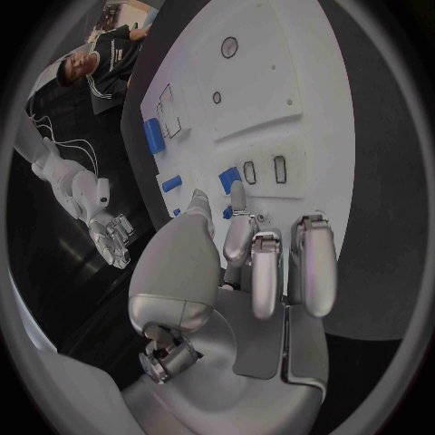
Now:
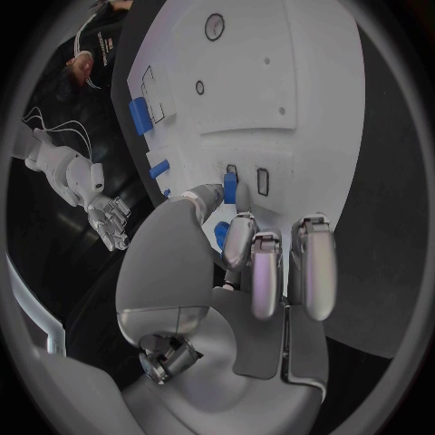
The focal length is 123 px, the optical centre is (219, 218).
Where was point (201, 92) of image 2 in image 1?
[218, 102]
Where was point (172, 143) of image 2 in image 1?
[185, 159]
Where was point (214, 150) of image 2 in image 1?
[230, 152]
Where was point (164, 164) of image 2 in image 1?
[176, 179]
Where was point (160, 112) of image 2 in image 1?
[177, 126]
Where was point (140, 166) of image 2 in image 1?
[147, 194]
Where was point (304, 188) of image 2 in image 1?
[318, 167]
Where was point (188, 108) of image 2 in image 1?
[203, 120]
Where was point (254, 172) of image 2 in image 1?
[271, 162]
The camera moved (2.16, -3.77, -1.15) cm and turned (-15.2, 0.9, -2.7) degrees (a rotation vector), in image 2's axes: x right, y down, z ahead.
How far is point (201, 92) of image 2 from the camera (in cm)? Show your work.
Match in image 1: (218, 102)
Lens distortion: small
With the camera's turn undone = (218, 102) rotated by (15.2, -0.9, 2.7) degrees = (224, 17)
Disparity in y = 17 − 92 = -75 px
Pixels from centre = 17 − 218 = -201 px
Depth = (focal length × move down − pixels from centre × move ahead) / disparity = (123 × (-3.77) − (-201) × (-1.15)) / (-75) = (-463.71 − 231.15) / (-75) = -694.86 / (-75) = 9.3 cm
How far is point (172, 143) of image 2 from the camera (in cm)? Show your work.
Match in image 1: (185, 159)
Lens distortion: too large to triangulate
Depth ≈ 19.2 cm
